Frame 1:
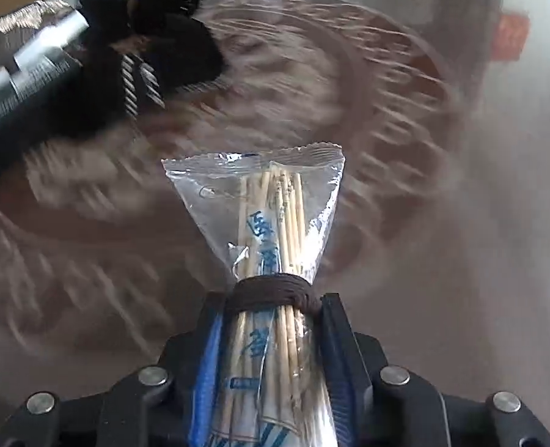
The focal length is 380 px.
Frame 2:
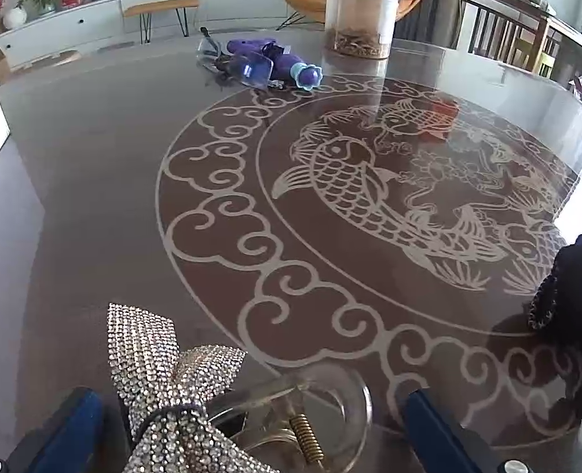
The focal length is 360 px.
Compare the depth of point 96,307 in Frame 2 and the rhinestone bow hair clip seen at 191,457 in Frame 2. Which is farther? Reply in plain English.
Looks like point 96,307 in Frame 2.

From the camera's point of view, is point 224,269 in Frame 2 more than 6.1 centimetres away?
Yes

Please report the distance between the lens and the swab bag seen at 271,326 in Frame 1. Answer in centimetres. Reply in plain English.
It's about 9.8 centimetres away.

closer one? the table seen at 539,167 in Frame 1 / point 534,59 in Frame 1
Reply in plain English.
The table seen at 539,167 in Frame 1.

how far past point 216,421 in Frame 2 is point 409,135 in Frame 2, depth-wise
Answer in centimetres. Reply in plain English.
15.2 centimetres, approximately.

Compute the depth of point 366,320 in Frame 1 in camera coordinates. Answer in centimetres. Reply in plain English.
13.1 centimetres, roughly.

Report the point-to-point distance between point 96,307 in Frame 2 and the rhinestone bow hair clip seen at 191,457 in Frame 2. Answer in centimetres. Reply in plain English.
About 8.6 centimetres.

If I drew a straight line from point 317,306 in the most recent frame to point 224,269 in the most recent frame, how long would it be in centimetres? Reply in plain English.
It's about 4.2 centimetres.

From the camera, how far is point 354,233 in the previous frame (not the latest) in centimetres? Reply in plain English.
About 15.2 centimetres.

